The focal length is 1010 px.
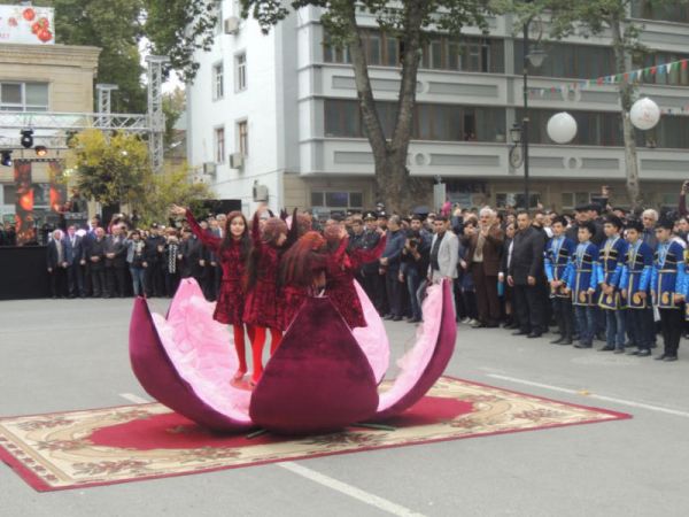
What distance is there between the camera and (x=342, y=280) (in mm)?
9508

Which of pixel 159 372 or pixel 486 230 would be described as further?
pixel 486 230

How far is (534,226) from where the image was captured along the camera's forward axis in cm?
1616

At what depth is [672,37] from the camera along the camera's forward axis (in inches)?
1772

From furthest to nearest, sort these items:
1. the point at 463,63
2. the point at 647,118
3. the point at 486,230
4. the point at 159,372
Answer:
the point at 463,63, the point at 647,118, the point at 486,230, the point at 159,372

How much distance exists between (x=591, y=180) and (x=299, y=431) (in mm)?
38202

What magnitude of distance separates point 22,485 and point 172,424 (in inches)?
84.9

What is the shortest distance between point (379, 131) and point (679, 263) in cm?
1671

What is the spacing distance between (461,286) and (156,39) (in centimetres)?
1475

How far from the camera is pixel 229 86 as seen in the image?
137 ft

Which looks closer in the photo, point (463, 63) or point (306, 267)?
point (306, 267)

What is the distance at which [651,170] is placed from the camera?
4491cm

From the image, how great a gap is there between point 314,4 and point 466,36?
13.7 meters

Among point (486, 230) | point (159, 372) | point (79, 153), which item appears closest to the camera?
point (159, 372)

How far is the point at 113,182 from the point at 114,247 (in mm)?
7886

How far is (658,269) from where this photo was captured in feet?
42.4

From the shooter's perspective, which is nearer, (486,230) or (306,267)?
(306,267)

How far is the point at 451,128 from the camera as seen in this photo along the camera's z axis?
40.7 metres

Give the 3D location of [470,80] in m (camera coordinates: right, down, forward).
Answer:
(5.11, -7.21, 40.97)

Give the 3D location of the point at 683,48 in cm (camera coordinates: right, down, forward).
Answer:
(1526, -942, 4534)

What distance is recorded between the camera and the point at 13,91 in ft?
136

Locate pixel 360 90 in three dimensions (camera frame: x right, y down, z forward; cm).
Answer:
(44, -475, 2850)

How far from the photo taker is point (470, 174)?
4081 centimetres
